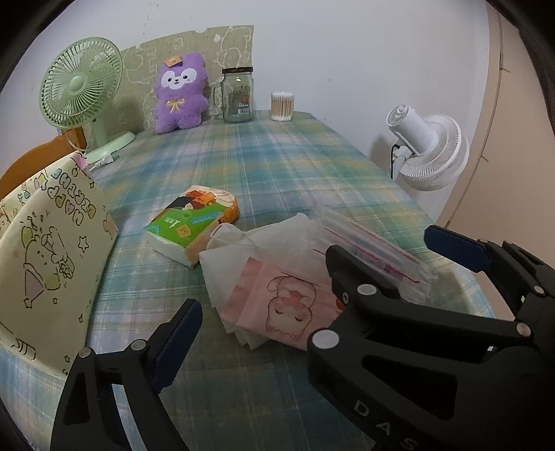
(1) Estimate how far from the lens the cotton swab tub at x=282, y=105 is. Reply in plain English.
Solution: The cotton swab tub at x=282, y=105 is at a depth of 16.7 inches.
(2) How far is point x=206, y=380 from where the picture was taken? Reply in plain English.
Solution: Relative to the camera, point x=206, y=380 sits at a depth of 3.8 inches.
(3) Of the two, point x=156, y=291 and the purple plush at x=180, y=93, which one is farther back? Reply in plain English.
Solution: Between point x=156, y=291 and the purple plush at x=180, y=93, the one lying at greater depth is the purple plush at x=180, y=93.
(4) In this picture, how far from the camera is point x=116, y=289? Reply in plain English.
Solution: In camera coordinates, point x=116, y=289 has a depth of 5.1 inches.
